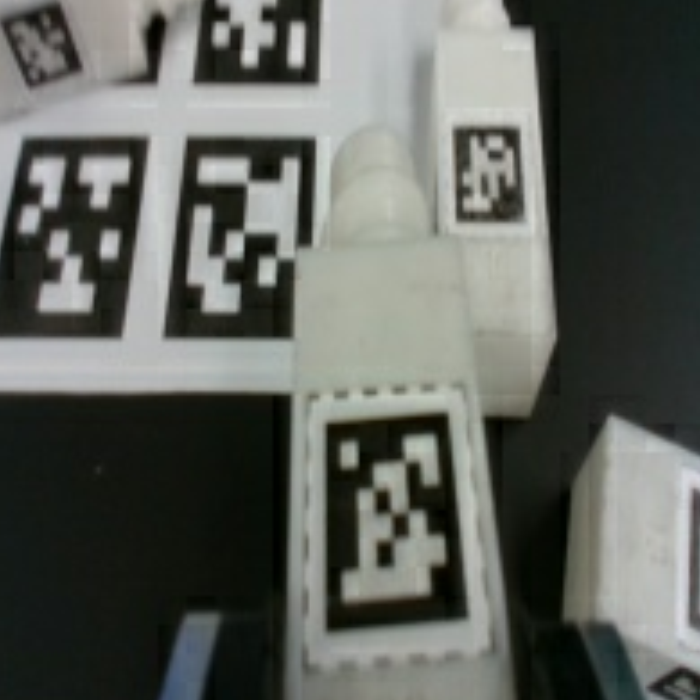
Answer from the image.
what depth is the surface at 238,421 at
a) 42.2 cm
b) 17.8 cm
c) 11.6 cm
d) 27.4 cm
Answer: b)
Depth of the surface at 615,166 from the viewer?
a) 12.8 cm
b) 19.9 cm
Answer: b)
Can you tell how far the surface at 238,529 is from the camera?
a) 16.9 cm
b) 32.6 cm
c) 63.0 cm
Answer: a)
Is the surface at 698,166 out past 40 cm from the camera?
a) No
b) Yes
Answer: a)
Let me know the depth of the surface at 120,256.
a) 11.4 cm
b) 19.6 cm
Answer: b)
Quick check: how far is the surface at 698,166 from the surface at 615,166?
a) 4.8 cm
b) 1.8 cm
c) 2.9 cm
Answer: c)
